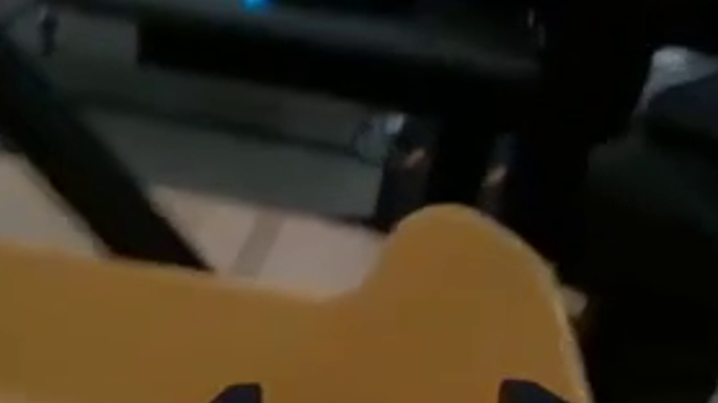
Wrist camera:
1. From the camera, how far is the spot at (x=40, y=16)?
236.3cm.
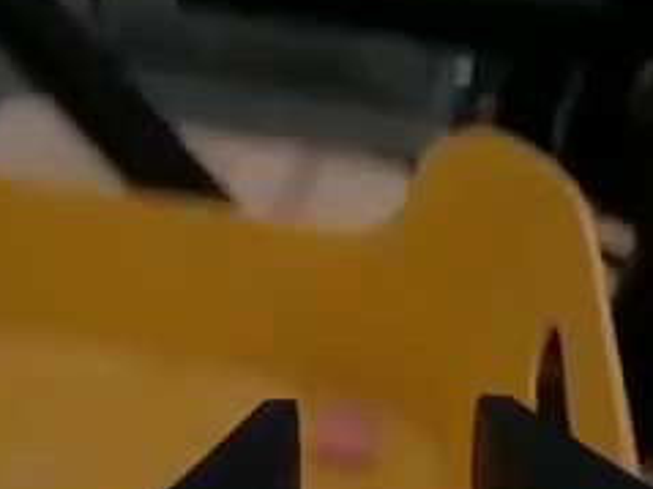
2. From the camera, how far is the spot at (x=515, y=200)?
27.4cm.
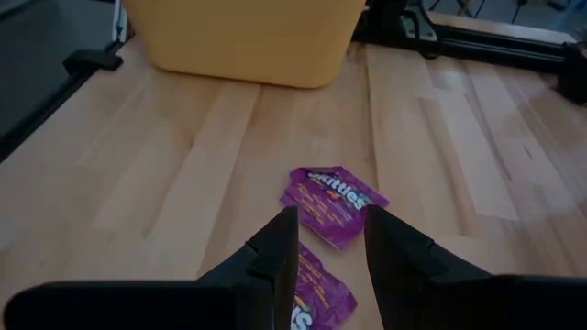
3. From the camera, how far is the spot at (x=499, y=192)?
29.5cm.
